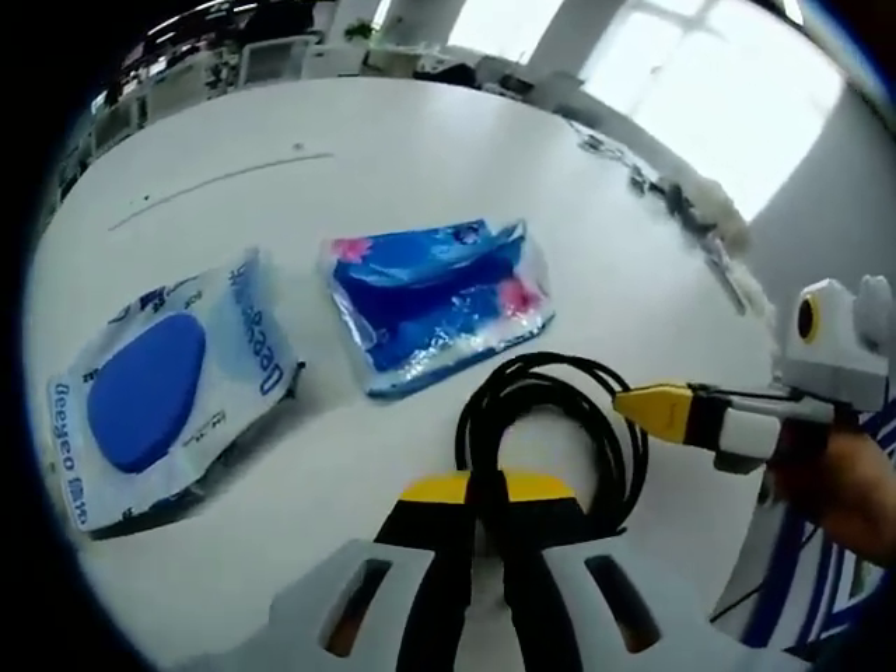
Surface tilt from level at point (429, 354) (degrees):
6
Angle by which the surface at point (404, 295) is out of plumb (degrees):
28
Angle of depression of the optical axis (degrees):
54
